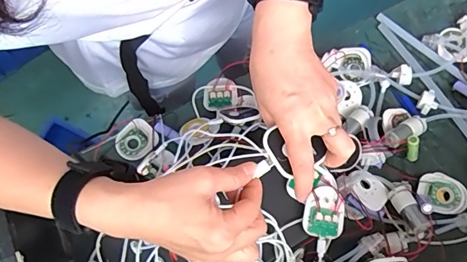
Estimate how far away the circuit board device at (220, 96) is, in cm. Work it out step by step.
Endpoints: (203, 94), (238, 94)
Real span ~ 5.1 cm
Span in pixels = 238 - 203 = 35 px
Focal length ~ 420 px
Depth = focal length * real span / span in pixels = 420 * 5.1 / 35 = 61.2 cm
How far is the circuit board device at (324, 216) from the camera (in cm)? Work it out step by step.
Endpoints: (324, 185), (325, 238)
Real span ~ 6.2 cm
Span in pixels = sqrt((325 - 324)**2 + (238 - 185)**2) = 53 px
Depth = focal length * real span / span in pixels = 420 * 6.2 / 53 = 49.1 cm
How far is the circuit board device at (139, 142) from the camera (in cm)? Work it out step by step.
Endpoints: (120, 156), (150, 125)
Real span ~ 6.1 cm
Span in pixels = sqrt((150 - 120)**2 + (156 - 125)**2) = 43 px
Depth = focal length * real span / span in pixels = 420 * 6.1 / 43 = 59.6 cm
